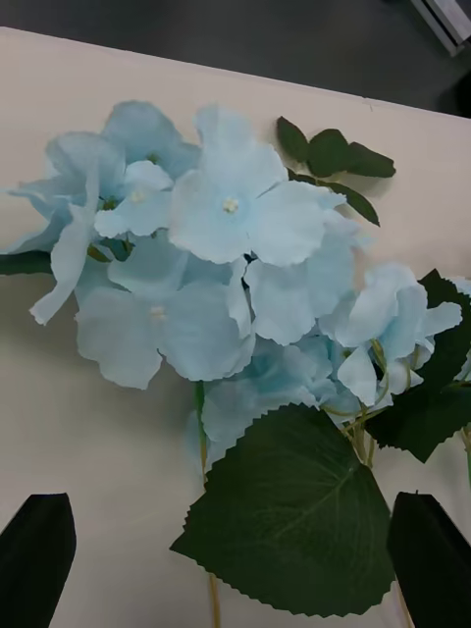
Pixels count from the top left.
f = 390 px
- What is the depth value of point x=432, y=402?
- Approx. 20.5 centimeters.
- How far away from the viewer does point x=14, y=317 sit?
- Approx. 19.4 centimeters.
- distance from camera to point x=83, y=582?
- Approx. 17.7 centimeters.
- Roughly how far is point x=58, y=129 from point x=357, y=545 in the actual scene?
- Approx. 27.2 centimeters.
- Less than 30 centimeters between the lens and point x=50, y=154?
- Yep.
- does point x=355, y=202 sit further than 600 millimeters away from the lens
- Nope.
